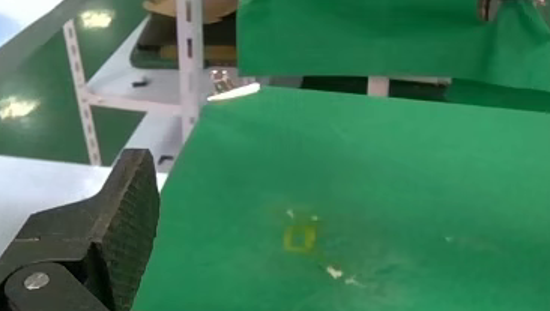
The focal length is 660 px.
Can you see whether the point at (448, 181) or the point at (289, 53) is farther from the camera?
the point at (289, 53)
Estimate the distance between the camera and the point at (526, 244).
It's 26.1 inches away.
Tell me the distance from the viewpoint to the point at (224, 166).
30.4 inches, roughly.
